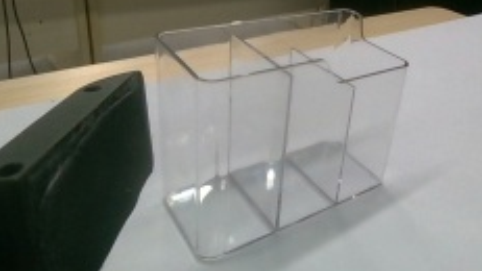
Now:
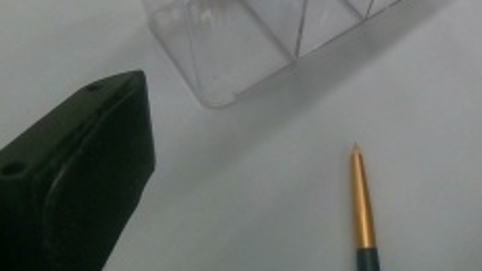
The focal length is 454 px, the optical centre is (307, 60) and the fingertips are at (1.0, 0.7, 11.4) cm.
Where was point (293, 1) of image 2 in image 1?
[274, 183]
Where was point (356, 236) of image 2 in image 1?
out of view
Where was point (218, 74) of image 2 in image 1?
[212, 236]
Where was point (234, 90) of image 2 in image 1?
[224, 249]
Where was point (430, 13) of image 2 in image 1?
[392, 202]
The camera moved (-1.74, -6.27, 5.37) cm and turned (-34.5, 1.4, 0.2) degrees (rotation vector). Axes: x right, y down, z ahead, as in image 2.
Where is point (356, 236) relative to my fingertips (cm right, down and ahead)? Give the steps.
In image 1: out of view, so can't triangulate
Estimated depth ≈ 16.5 cm
Right of the camera = (x - centre x) × depth / focal length = (356 - 307) × 16.5 / 454 = 1.8 cm
Down from the camera = (y - centre y) × depth / focal length = (236 - 60) × 16.5 / 454 = 6.4 cm
Offset = (right, down, depth) - fingertips = (1.8, 6.4, 16.5) - (1.0, 0.7, 11.4) = (0.8, 5.7, 5.1) cm
Is that point where the fingertips would close? no
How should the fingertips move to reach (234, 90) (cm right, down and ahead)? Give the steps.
In image 1: (224, 249)
Lens distortion: small
With the camera's turn undone = (224, 249) rotated by (34.5, -1.4, -0.2) degrees = (217, -35)
Parallax in y = -35 - 90 = -125 px
Pixels from centre = -35 - 60 = -95 px
Depth = (focal length × move down - pixels from centre × move ahead) / parallax = (454 × (-6.27) - (-95) × 5.37) / (-125) = (-2846.58 - (-510.15)) / (-125) = -2336.43 / (-125) = 18.7 cm
Right of the camera = (x - centre x) × depth / focal length = (234 - 307) × 18.7 / 454 = -3.0 cm
Down from the camera = (y - centre y) × depth / focal length = (90 - 60) × 18.7 / 454 = 1.2 cm
Offset = (right, down, depth) - fingertips = (-3.0, 1.2, 18.7) - (1.0, 0.7, 11.4) = (-4.0, 0.5, 7.3) cm
Is that point where the fingertips would close? no
